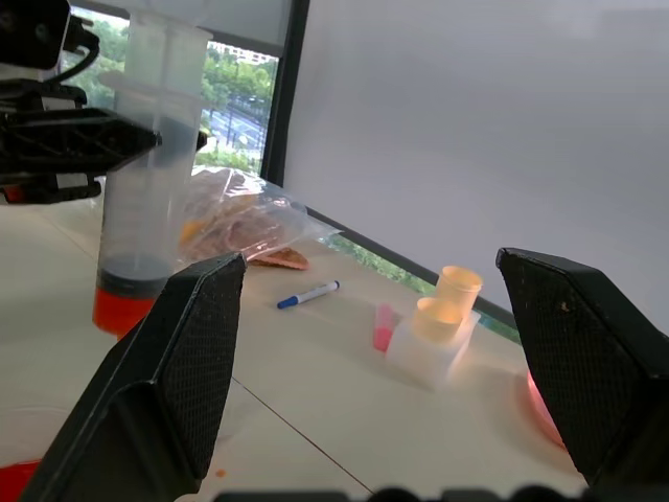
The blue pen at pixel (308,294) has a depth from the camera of 24.2 inches.
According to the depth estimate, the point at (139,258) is 9.2 inches from the camera.
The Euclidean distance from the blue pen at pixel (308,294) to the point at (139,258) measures 15.5 inches.
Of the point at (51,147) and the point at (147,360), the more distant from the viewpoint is the point at (51,147).
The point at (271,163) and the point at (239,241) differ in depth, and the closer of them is the point at (239,241).
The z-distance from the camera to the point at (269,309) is 22.5 inches.
